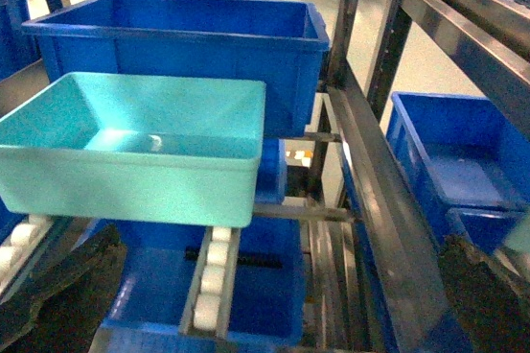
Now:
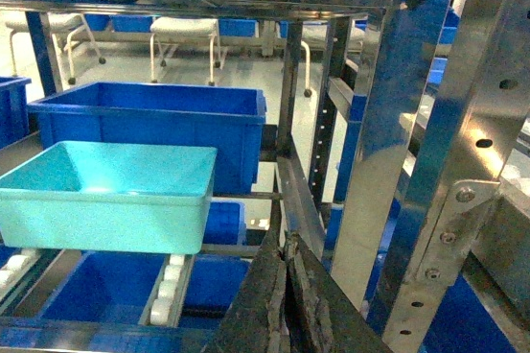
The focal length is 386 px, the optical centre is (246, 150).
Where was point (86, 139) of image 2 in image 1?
[100, 70]
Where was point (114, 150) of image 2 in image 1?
[134, 83]
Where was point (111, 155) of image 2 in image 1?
[131, 91]
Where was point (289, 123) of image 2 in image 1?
[345, 46]
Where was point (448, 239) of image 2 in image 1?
out of view
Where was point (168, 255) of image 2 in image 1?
[210, 227]
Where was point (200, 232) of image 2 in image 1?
[251, 201]
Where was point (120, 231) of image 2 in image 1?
[148, 198]
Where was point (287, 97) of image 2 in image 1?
[342, 13]
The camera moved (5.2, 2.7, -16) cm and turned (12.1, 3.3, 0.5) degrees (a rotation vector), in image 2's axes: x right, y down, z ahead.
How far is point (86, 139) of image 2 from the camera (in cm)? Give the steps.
Same point in image 1: (100, 70)
Lens distortion: small
Without the rotation = (100, 70) rotated by (-12.1, -3.3, -0.5) degrees = (77, 153)
Disparity in y = 153 − 139 = 14 px
Pixels from centre = 153 − 150 = 3 px
Depth = (focal length × move down − pixels from centre × move ahead) ÷ disparity = (386 × 2.7 − 3 × (-16)) ÷ 14 = (1042.2 − (-48)) ÷ 14 = 1090.2 ÷ 14 = 77.9 cm
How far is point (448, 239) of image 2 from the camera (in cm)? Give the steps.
Same point in image 1: out of view, so can't triangulate
Estimated depth ≈ 35.6 cm
